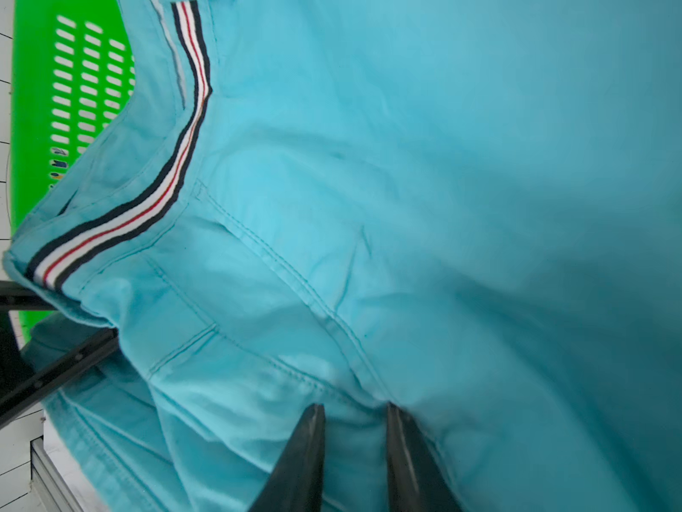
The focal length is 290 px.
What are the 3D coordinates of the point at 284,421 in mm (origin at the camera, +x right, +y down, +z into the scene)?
(-21, 59, 111)

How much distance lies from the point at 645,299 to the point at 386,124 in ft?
0.28

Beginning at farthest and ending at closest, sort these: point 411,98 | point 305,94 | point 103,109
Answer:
point 103,109 → point 305,94 → point 411,98

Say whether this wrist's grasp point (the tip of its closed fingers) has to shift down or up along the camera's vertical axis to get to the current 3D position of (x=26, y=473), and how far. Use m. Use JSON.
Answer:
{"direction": "down", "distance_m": 0.309}

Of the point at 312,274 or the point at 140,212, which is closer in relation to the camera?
the point at 312,274

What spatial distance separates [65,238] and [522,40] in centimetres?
17.6

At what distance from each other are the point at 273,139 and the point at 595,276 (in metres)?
0.12

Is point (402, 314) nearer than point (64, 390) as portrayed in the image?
Yes

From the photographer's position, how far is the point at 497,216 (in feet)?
0.27

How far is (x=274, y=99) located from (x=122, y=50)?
0.494 feet

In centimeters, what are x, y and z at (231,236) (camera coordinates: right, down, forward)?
(-5.0, -0.8, 13.5)

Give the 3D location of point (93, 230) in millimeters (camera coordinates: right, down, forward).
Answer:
(-109, -10, 134)

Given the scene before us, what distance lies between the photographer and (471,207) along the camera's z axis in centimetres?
8.6

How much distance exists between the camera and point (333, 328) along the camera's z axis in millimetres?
112

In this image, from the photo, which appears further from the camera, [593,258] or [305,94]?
[305,94]

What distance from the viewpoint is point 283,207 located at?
118mm

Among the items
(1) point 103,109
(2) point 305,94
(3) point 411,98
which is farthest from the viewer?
(1) point 103,109

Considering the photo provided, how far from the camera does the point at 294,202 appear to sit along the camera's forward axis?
11.5cm

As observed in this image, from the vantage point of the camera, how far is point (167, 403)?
4.72 inches

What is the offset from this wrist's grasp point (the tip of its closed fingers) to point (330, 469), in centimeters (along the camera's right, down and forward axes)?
(-1.0, 1.5, 0.0)

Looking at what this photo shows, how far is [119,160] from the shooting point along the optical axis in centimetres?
15.7

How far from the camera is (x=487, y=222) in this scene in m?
0.08

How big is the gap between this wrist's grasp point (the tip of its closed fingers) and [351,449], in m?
0.01

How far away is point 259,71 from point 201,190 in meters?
0.06

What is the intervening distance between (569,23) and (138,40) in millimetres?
184

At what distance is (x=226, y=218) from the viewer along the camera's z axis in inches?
5.34

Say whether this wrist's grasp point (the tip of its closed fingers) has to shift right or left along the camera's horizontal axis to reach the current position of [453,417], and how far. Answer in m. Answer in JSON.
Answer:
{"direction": "right", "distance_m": 0.029}
